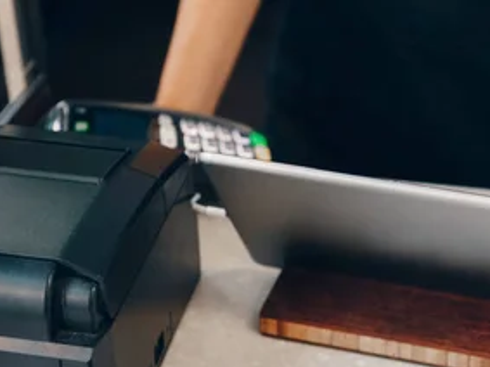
Looking through the camera, the receipt printer at (30, 283) is about 86.5 centimeters away.
The tablet computer at (423, 234) lies at a distance from the receipt printer at (30, 283) of about 23.2 centimeters.
In this image, the depth of the payment terminal at (158, 127) is roughly 107.3 centimeters.
